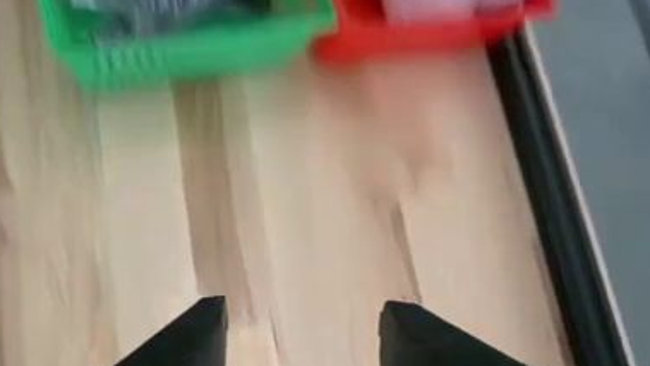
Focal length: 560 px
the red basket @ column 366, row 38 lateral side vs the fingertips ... Right.
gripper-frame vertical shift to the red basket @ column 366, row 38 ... 4.2cm up.
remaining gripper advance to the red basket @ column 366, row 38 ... 24.4cm.
